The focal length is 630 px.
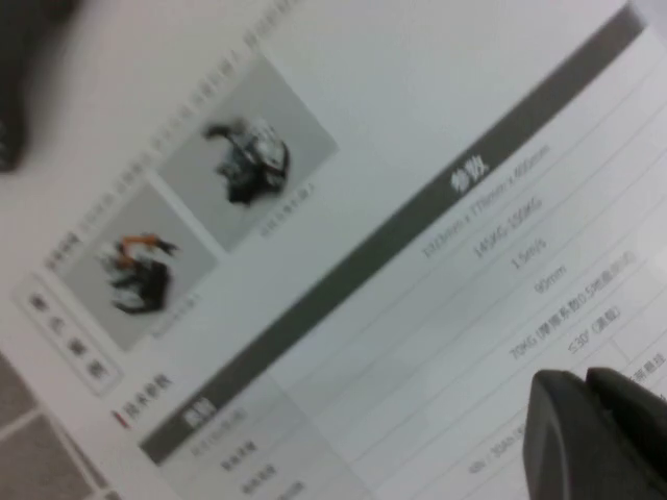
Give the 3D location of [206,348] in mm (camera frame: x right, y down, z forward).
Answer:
(-48, 36, 247)

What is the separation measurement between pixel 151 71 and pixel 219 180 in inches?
1.92

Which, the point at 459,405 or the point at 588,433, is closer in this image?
the point at 588,433

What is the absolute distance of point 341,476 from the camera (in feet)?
0.802

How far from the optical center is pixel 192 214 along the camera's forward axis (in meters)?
0.242

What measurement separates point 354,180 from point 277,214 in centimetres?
3.2

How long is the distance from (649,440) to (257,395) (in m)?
0.176

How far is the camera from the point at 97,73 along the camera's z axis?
0.244 m

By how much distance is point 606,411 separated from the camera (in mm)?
94

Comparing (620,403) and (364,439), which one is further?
(364,439)

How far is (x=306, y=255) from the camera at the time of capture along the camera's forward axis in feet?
0.775

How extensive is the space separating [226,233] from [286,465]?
0.094 m

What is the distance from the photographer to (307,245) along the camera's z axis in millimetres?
236

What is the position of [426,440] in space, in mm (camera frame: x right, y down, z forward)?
(36, 68, 236)

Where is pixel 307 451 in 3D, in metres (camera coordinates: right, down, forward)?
(-0.008, 0.075, 0.245)

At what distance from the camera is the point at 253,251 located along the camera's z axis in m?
0.239

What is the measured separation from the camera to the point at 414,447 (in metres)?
0.237

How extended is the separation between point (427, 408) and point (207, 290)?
3.74 inches

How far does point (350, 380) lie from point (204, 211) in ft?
0.280

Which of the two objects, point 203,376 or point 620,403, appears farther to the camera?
point 203,376

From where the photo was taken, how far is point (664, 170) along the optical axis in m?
0.219
